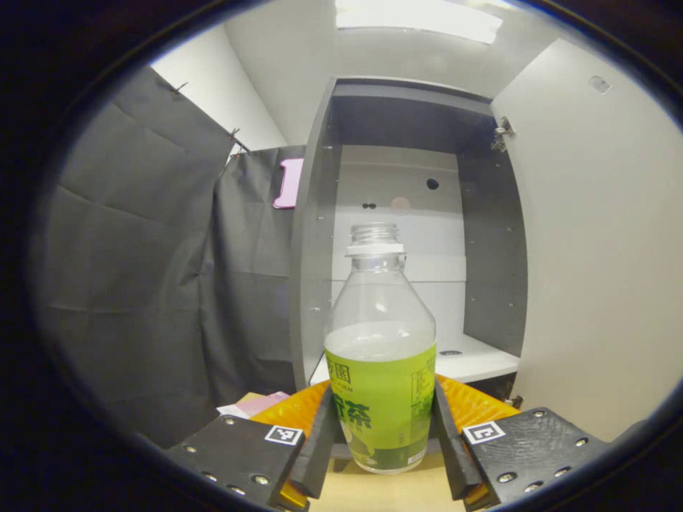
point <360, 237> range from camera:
11 cm
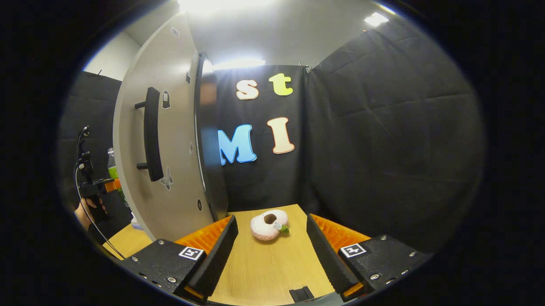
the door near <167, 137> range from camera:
23 cm
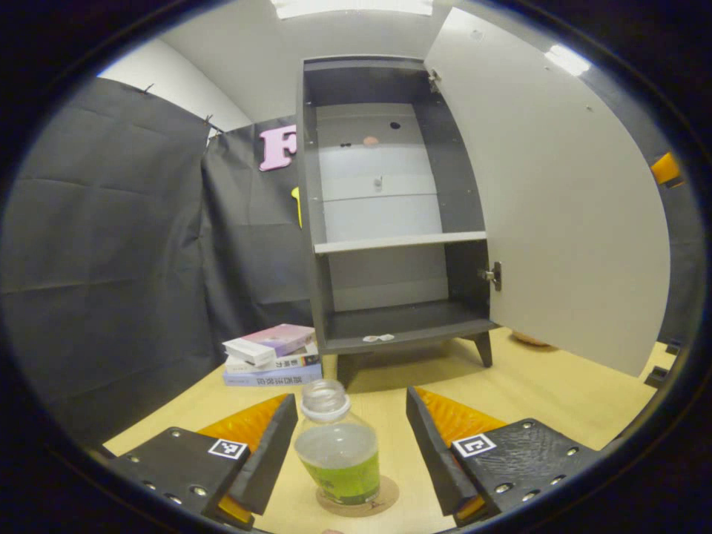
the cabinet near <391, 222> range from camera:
67 cm
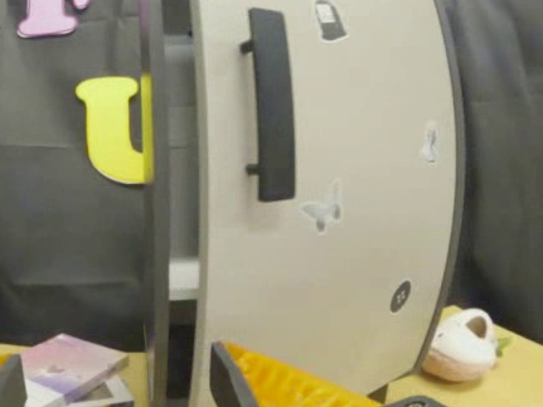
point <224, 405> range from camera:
13 cm
